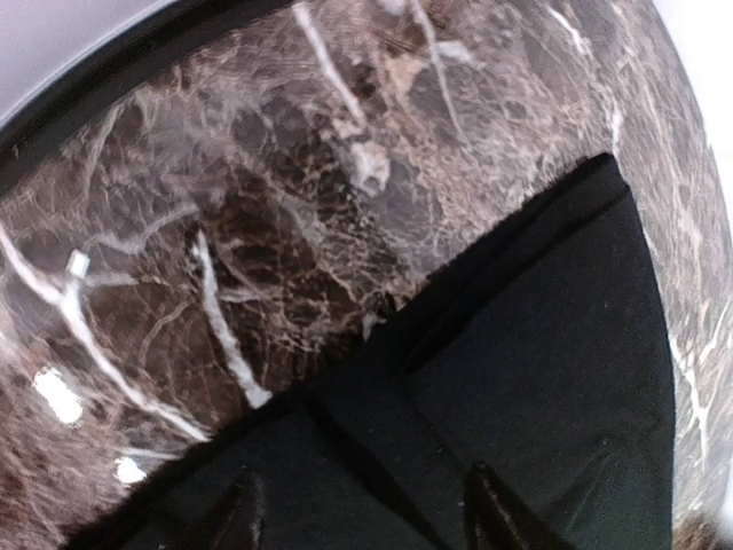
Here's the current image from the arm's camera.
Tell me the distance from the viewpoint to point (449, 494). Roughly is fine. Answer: It's roughly 14 centimetres from the lens.
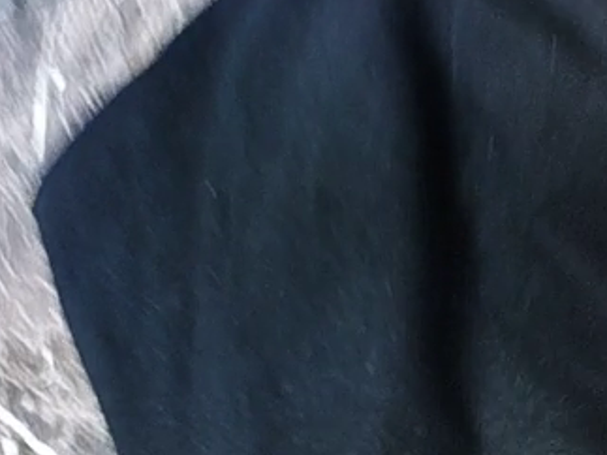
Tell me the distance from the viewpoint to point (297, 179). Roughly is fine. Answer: It's roughly 20 centimetres from the lens.
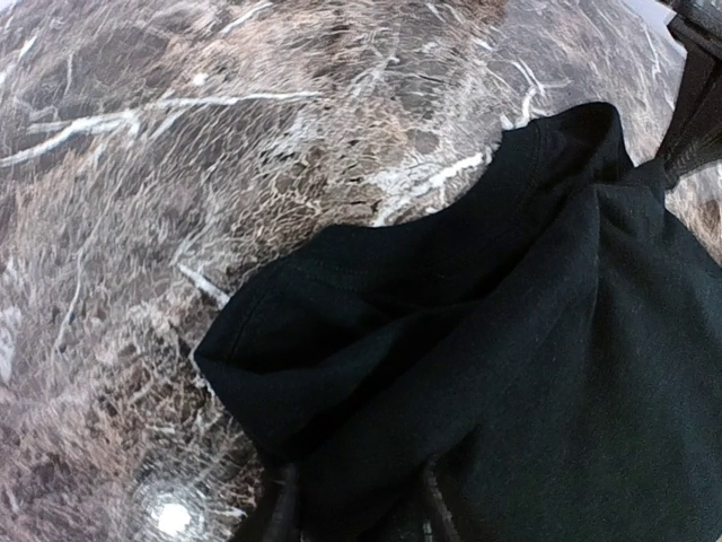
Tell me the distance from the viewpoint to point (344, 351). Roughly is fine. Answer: It's roughly 11 centimetres from the lens.
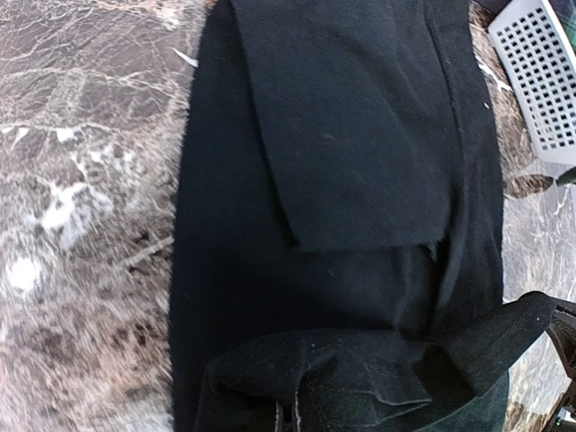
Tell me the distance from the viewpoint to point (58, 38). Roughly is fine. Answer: It's roughly 11 centimetres from the lens.
